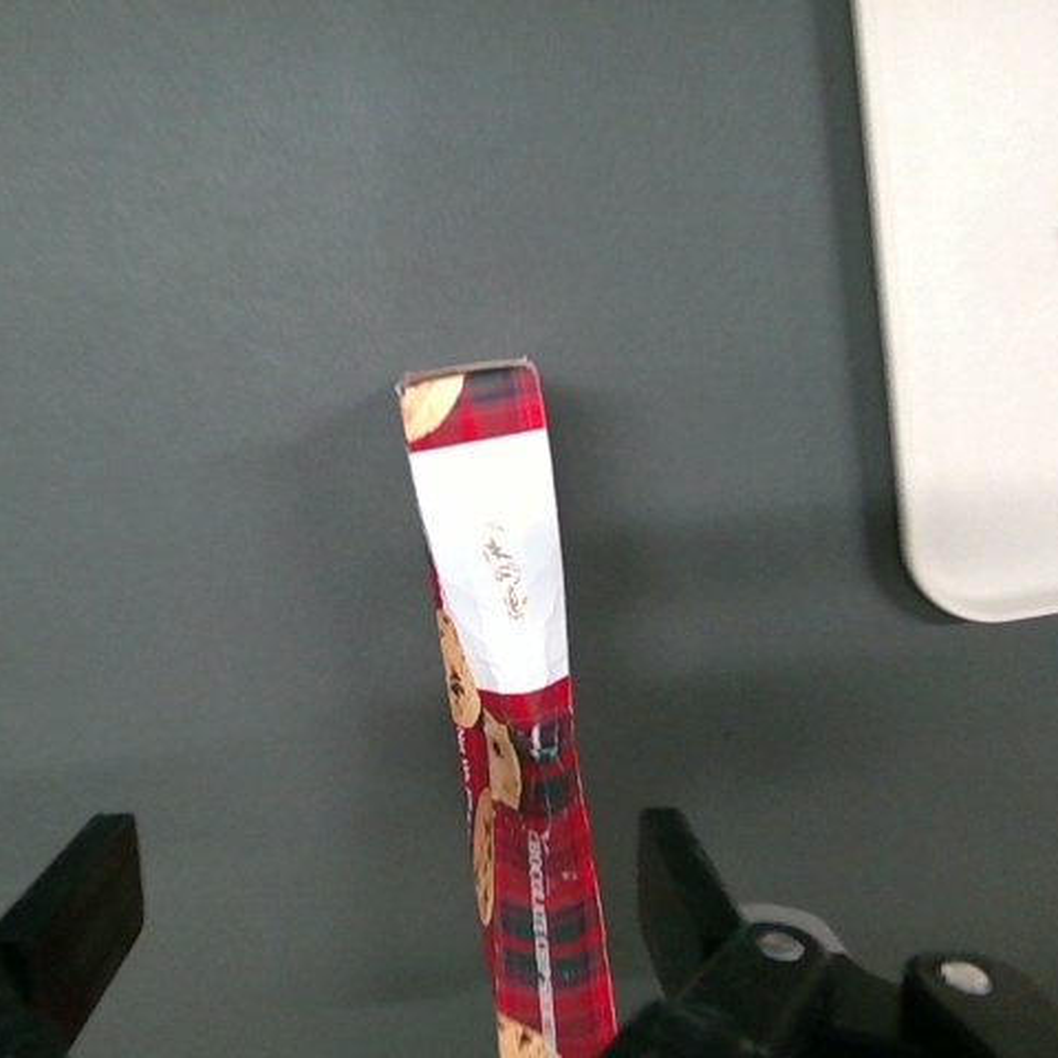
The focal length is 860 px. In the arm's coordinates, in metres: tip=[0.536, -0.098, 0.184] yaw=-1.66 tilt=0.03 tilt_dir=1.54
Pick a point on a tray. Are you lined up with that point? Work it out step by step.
Tray: at (1034, 289)
Where the gripper would land: (425, 600)
Offset right in the picture ≈ 0.221 m
Offset up in the picture ≈ 0.114 m
Picture right, in the arm's axes = (cos(yaw), sin(yaw)) = (cos(-1.66), sin(-1.66)) = (-0.089, -0.996)
Picture up, in the arm's axes = (-sin(yaw), cos(yaw)) = (0.996, -0.089)
Move = offset right × picture right + offset up × picture up = 0.221 × (-0.089, -0.996) + 0.114 × (0.996, -0.089) = (0.094, -0.230) m
New position = tip + move = (0.536, -0.098) + (0.094, -0.230) = (0.630, -0.328) m
Distance to move = √(0.094² + (-0.230)²) = 0.248 m
Lined up (within 0.02 m)? 0.248 ≥ 0.02, so no
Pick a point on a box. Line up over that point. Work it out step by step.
Box: at (499, 664)
Where the gripper would land: (425, 600)
Offset right in the picture ≈ 0.026 m
Offset up in the picture ≈ 0.003 m
Picture right, in the arm's axes = (cos(yaw), sin(yaw)) = (cos(-1.66), sin(-1.66)) = (-0.089, -0.996)
Picture up, in the arm's axes = (-sin(yaw), cos(yaw)) = (0.996, -0.089)
Move = offset right × picture right + offset up × picture up = 0.026 × (-0.089, -0.996) + 0.003 × (0.996, -0.089) = (0.001, -0.026) m
New position = tip + move = (0.536, -0.098) + (0.001, -0.026) = (0.537, -0.124) m
Distance to move = √(0.001² + (-0.026)²) = 0.026 m
Lined up already (within 0.02 m)? 0.026 ≥ 0.02, so no
